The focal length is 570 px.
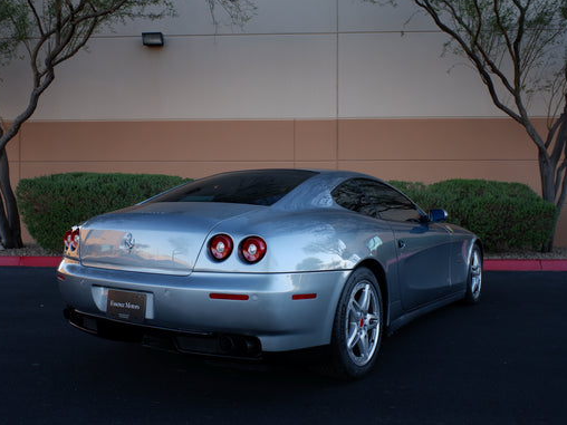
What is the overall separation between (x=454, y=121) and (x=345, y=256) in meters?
9.14

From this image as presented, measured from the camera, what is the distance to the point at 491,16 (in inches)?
411

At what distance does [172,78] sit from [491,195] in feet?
22.4

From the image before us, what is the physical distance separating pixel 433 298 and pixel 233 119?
797 centimetres

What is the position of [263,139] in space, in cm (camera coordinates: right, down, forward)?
(-41, -151, 1183)

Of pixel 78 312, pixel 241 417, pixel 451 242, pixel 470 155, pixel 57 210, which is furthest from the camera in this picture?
pixel 470 155

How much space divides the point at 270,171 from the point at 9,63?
374 inches

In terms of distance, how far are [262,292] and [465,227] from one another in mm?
7056

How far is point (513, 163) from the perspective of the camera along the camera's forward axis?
1158 centimetres

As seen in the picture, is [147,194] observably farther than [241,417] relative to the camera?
Yes

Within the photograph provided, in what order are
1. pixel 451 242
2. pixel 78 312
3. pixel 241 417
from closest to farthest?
pixel 241 417
pixel 78 312
pixel 451 242

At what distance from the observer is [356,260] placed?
3419 mm

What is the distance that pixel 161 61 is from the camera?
11990mm

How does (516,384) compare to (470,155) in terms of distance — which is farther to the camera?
(470,155)

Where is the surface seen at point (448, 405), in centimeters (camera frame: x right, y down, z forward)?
(89, 105, 310)

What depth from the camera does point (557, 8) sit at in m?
10.2

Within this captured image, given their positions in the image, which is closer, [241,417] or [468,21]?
[241,417]

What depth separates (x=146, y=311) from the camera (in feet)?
10.1

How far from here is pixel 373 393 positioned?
3281 mm

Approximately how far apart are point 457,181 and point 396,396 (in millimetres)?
7322

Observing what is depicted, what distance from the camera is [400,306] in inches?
160

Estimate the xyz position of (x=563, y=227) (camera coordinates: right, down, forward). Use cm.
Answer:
(558, 29, 1148)

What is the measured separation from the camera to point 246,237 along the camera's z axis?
3039 mm
